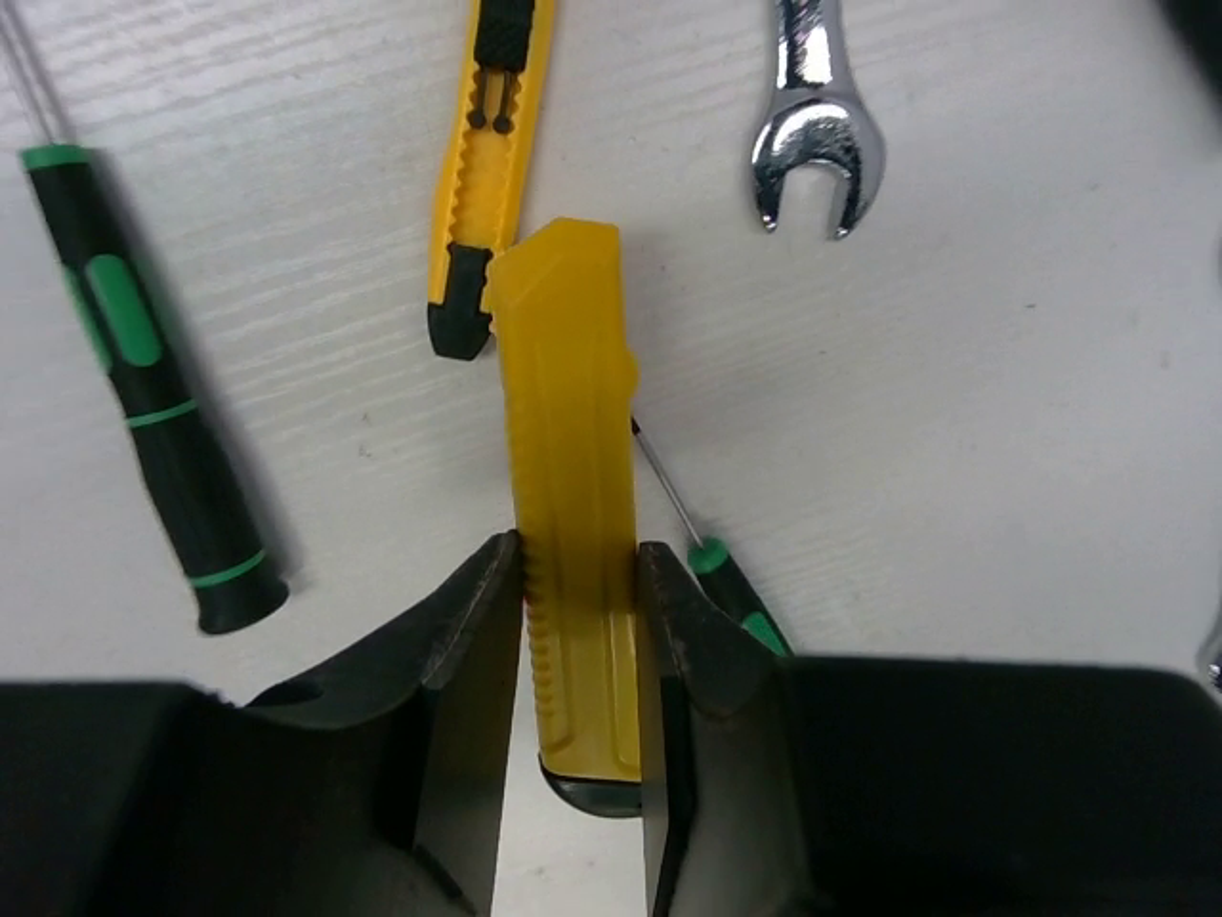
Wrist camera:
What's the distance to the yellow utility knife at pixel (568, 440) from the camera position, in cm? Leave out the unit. 13.2
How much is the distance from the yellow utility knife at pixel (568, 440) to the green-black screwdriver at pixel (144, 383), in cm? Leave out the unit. 8.3
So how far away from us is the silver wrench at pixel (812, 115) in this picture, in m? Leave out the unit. 0.148
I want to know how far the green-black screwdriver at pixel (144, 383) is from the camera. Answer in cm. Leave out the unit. 14.1
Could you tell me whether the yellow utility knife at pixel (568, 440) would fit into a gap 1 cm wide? no
